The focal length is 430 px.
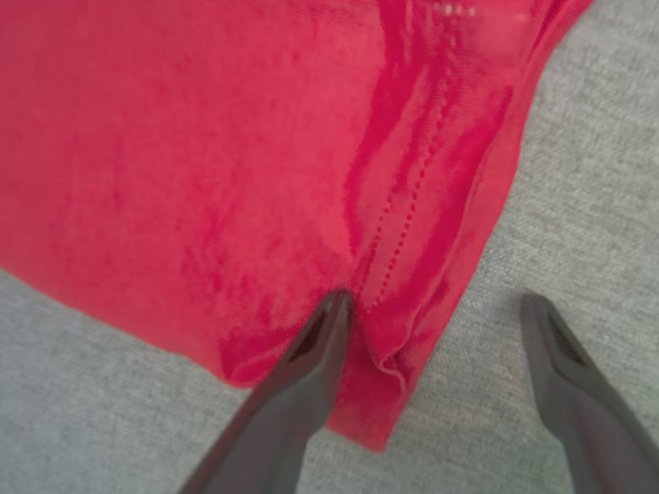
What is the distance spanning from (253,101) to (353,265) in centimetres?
4.1

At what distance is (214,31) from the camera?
0.322 feet

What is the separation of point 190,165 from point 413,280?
0.056 m

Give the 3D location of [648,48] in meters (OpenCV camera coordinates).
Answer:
(0.062, -0.040, 0.075)

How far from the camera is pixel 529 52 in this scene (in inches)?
3.00

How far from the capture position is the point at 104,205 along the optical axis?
113mm

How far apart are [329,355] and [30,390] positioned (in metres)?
0.109

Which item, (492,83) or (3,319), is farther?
(3,319)

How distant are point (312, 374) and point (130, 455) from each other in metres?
0.088

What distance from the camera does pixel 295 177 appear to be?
97 mm

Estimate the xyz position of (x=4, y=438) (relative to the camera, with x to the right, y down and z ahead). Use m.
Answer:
(-0.103, 0.062, 0.153)

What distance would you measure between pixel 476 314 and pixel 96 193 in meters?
0.093

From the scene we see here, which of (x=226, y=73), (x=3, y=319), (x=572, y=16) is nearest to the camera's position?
(x=572, y=16)

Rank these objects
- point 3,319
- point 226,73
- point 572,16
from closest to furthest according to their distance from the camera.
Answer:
1. point 572,16
2. point 226,73
3. point 3,319

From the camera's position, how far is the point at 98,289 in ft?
0.389

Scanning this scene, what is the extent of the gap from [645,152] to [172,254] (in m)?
0.107

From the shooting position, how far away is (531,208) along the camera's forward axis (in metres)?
0.085

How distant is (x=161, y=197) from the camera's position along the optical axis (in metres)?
0.108

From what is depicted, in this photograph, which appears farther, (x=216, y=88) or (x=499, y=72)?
(x=216, y=88)

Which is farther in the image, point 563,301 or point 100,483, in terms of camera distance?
point 100,483

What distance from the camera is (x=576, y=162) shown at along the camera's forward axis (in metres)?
0.081

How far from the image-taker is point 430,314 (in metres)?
0.092

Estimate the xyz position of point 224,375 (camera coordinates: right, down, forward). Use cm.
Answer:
(-2.5, 3.1, 10.8)
